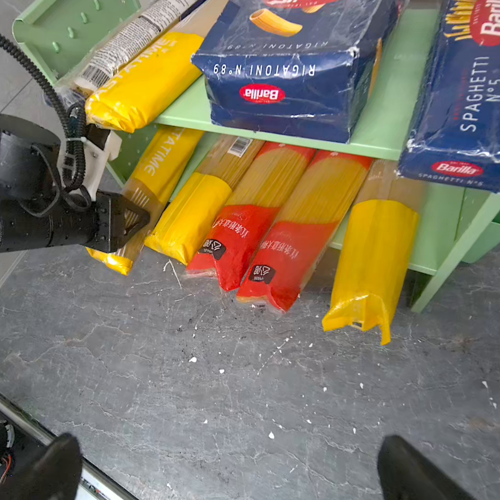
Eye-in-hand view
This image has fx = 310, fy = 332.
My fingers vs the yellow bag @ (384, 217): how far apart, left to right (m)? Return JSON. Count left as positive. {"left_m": -0.173}
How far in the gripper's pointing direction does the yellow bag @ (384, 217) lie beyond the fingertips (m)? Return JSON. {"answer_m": 0.285}
